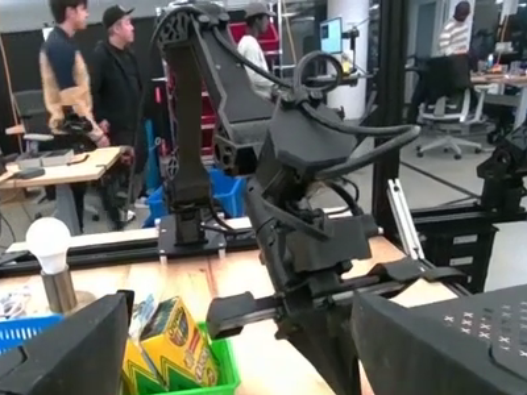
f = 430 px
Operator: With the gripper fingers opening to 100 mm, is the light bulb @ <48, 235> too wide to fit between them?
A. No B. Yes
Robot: A
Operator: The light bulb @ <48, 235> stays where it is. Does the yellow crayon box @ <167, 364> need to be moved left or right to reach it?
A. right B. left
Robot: B
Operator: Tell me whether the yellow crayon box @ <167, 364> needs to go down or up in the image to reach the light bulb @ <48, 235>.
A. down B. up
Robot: B
